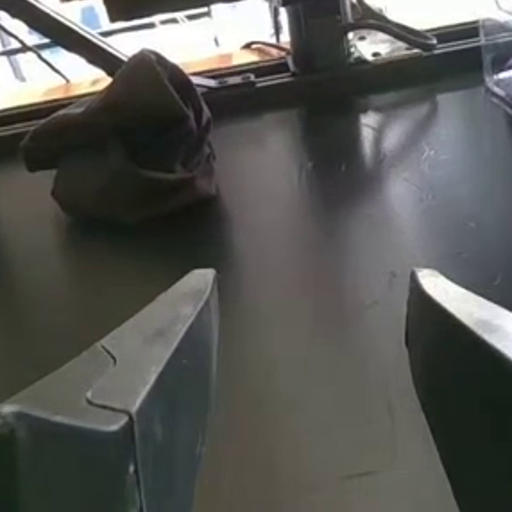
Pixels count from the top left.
true width of the black towel at pixel (126, 144): 11.6 cm.
the black towel at pixel (126, 144) camera distance: 35.8 cm.
